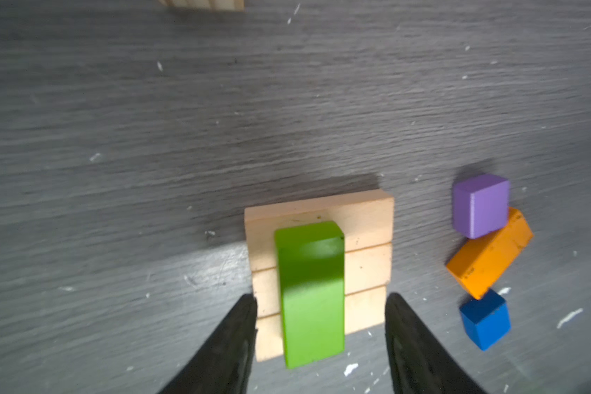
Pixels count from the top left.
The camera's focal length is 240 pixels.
Q1. If the yellow brick at <482, 260> is the target, is a leftward correction in the camera view the wrong move?
A1. yes

Q2. Within the frame, could more equal-width items be lined up side by side to the right of the yellow brick at <482, 260> than to its left?
A2. no

Q3. Turn the image a quarter turn counterclockwise. Which of the yellow brick at <482, 260> or the purple cube at <479, 194> would then be further right?
A3. the yellow brick

Q4. Viewing this image upside down (turned, not mirrored), which side of the green brick at <311, 245> is the purple cube at <479, 194> on, right or left?
A4. left

Q5. If the green brick at <311, 245> were mistakenly moved to exactly where the purple cube at <479, 194> is, would it shift to the right or left?
A5. right

